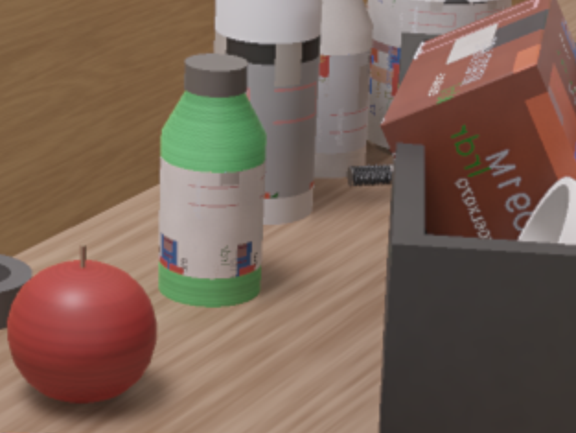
what is the distance from camera to pixel column 124, row 19 minus the distance to pixel column 98, row 419 Answer: 59.3 centimetres.
How far are pixel column 525, row 210 and the bottle at column 212, row 188 from each other? Answer: 17.8 centimetres.
Looking at this photo, what's the depth of the bottle at column 212, row 188? Answer: 94.5 centimetres.
what is distance of the box at column 503, row 122 to the camera Answer: 81.9 centimetres.
I'm wondering how far the box at column 503, row 122 is from pixel column 442, row 341. Answer: 12.7 centimetres.
Estimate how far from the lens pixel column 368, row 118 is. Answer: 120.2 centimetres.
hey which is further back, pixel column 442, row 341 or pixel column 571, row 69 Answer: Pixel column 571, row 69.
What's the camera depth reading for pixel column 34, row 314? Answer: 83.3 centimetres.
